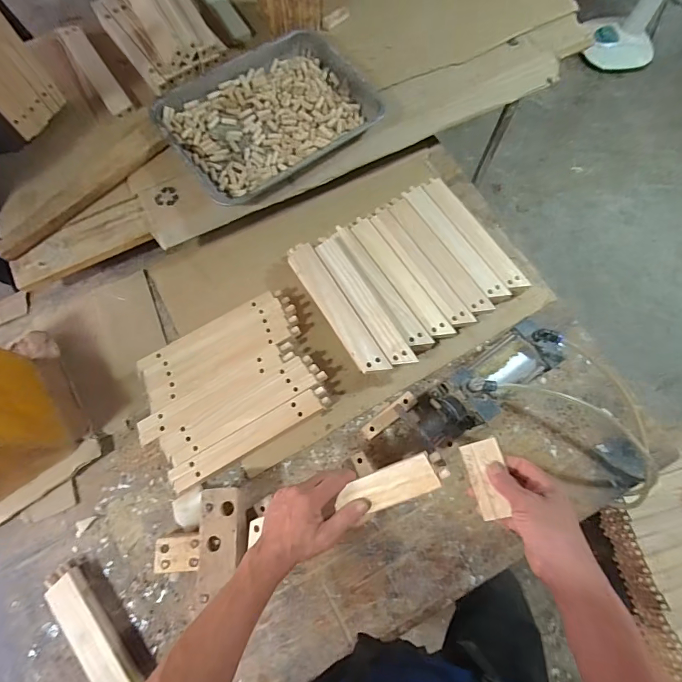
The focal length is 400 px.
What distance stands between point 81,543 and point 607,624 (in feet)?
2.384

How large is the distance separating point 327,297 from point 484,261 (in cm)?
31.0

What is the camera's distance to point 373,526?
66.7 centimetres

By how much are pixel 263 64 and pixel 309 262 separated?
43.6 cm

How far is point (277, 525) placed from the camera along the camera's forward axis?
504mm

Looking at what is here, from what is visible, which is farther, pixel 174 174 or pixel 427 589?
pixel 174 174

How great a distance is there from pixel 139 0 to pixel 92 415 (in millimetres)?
838

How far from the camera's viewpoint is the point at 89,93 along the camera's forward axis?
2.721ft

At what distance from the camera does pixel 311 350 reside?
754 mm

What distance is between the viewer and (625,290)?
149.6cm

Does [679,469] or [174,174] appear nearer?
[174,174]

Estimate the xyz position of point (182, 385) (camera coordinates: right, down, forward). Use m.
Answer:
(-0.275, 0.078, 0.695)

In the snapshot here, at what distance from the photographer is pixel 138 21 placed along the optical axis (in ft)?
2.691

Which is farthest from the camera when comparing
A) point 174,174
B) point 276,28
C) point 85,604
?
point 276,28

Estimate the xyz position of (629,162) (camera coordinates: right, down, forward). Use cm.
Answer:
(117.8, -72.7, 163.8)

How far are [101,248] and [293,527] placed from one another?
2.020ft

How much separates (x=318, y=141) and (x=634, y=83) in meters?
1.793

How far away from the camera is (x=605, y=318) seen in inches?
57.79

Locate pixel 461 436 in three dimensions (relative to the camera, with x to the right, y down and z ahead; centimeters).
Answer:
(21.0, 16.7, 70.0)

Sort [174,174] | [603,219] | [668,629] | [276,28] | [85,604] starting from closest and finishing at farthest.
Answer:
[85,604] → [174,174] → [276,28] → [668,629] → [603,219]

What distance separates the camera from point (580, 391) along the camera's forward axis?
725 millimetres

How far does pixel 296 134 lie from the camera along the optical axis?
0.782 metres
